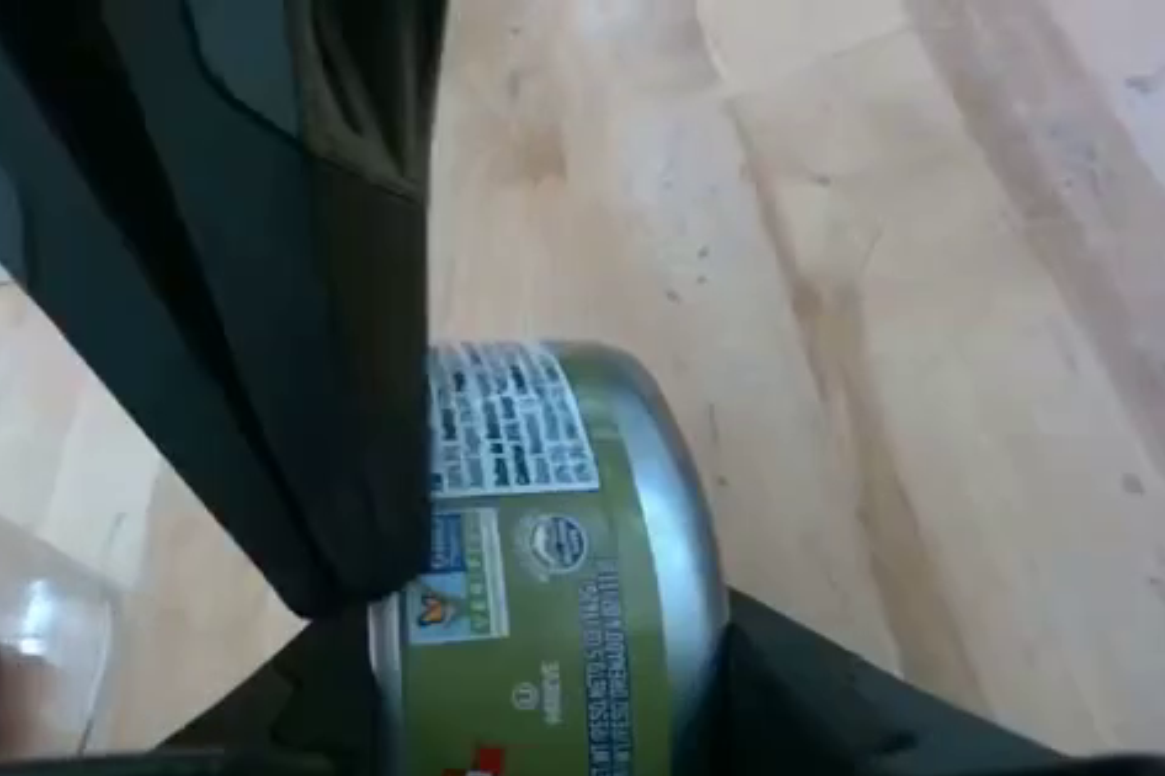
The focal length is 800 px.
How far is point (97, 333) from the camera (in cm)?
6.8
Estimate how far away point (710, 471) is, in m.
0.174
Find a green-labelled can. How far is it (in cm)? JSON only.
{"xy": [540, 614], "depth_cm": 8.0}
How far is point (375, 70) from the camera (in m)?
0.070
